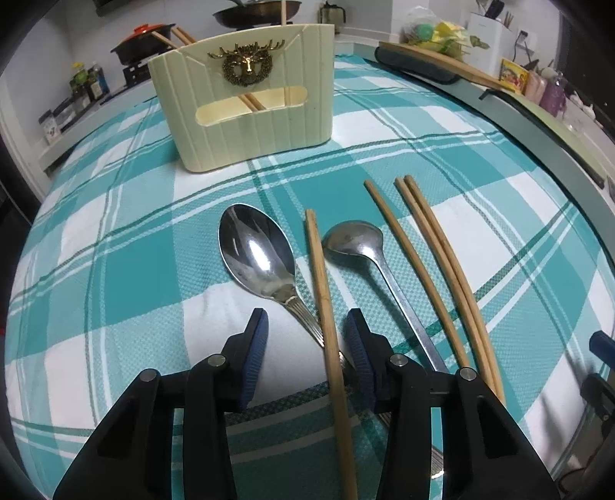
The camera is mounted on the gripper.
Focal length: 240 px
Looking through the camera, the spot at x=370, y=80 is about thirty-six centimetres away.
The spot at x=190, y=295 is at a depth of fourteen centimetres.
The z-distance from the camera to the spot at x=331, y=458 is eight centimetres.
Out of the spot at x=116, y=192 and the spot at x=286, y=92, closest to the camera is the spot at x=286, y=92.
